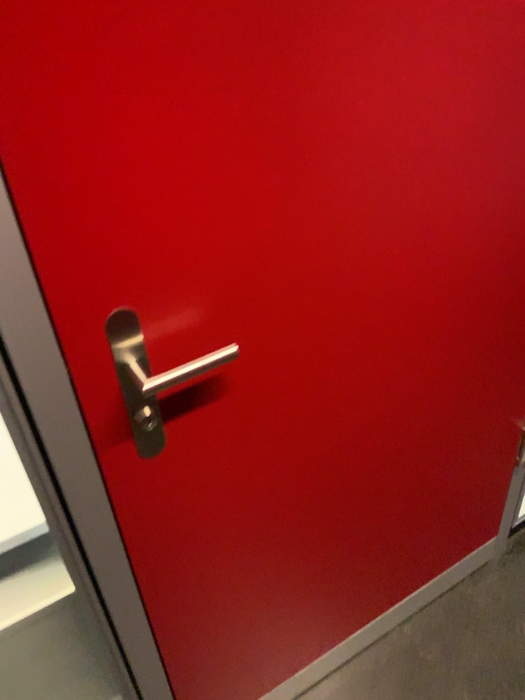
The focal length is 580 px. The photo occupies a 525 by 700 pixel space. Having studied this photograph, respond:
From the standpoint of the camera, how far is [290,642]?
127 cm

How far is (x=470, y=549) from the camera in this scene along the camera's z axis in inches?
62.6

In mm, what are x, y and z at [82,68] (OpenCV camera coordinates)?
(-166, -254, 537)

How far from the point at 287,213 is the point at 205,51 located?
22cm

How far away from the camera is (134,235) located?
639 mm

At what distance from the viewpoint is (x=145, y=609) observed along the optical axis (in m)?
0.96

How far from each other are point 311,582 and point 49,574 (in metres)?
0.52

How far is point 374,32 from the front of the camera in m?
0.68

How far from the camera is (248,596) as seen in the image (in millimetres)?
1096

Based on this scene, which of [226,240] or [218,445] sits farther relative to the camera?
[218,445]

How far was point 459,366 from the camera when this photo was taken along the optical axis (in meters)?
1.12

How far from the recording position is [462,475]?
1347 mm

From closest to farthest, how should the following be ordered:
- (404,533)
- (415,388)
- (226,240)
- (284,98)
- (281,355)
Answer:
(284,98) → (226,240) → (281,355) → (415,388) → (404,533)

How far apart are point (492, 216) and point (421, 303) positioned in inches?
7.4

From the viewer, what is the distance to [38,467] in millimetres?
722

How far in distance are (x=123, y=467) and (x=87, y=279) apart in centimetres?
29

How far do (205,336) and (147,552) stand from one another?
373 millimetres

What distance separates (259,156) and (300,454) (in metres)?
0.51

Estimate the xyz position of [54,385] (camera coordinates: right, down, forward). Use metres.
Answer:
(-0.24, 0.05, 0.67)

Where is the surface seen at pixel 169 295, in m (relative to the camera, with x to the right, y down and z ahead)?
(-0.11, -0.06, 0.70)

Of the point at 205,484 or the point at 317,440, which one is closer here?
the point at 205,484

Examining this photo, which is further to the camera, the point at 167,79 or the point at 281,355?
the point at 281,355

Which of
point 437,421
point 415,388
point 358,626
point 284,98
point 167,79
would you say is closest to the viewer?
point 167,79
